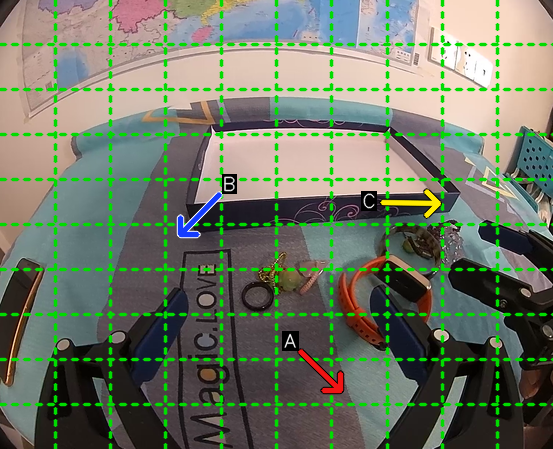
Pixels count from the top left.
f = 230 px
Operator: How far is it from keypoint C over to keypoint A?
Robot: About 21.6 centimetres
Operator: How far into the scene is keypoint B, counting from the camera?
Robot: About 18.9 centimetres
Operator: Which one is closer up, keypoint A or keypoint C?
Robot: Keypoint A
